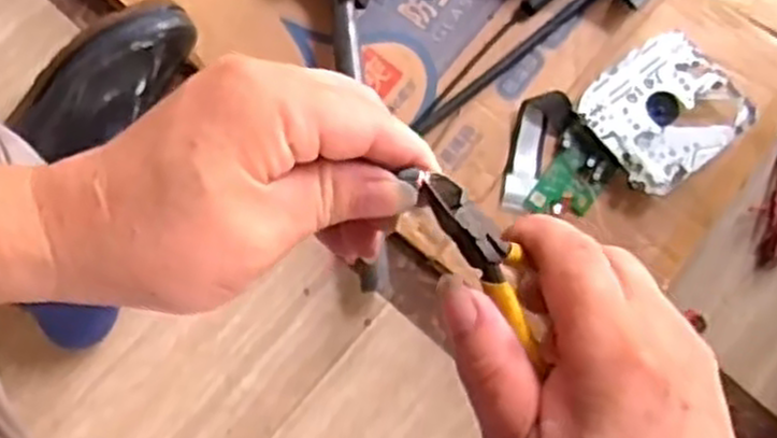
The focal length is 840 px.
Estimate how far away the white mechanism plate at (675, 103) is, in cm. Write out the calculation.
Opposite edges: (611, 156), (723, 70)
Actual span ≈ 12.6 cm
Span in pixels = √((723 − 611)² + (156 − 70)²) = 141 px
Distance from the camera = focal length × actual span / span in pixels = 840 × 12.6 / 141 = 75.1 cm
